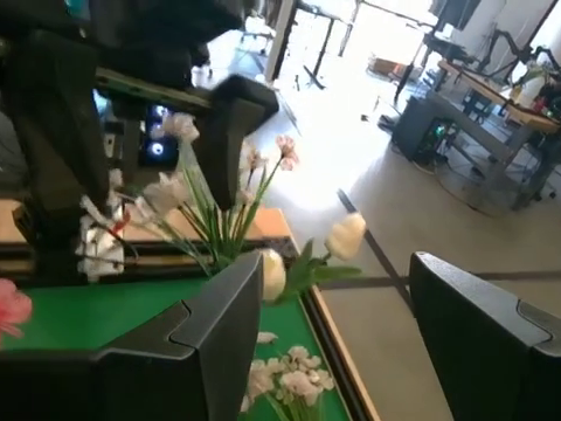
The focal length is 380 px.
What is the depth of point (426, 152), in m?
3.566
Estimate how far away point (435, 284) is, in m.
0.093
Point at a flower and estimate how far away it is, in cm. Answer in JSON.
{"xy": [344, 239], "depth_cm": 32.2}
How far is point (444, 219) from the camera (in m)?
2.884
